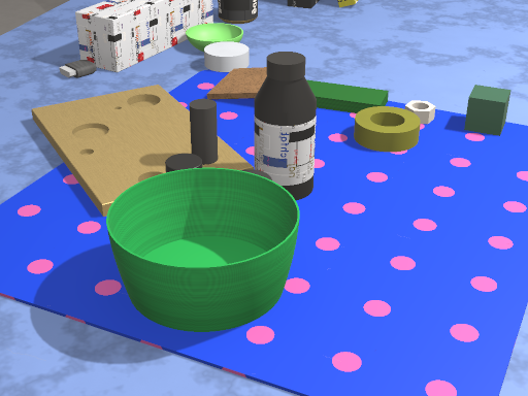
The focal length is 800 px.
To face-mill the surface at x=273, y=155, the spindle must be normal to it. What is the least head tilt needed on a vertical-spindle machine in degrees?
about 90°
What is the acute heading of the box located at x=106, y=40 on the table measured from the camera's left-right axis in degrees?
about 58°
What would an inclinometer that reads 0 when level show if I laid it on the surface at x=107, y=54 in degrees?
about 90°
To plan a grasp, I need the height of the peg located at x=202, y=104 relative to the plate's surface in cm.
about 5.1 cm
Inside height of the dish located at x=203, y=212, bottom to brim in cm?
about 5.3 cm
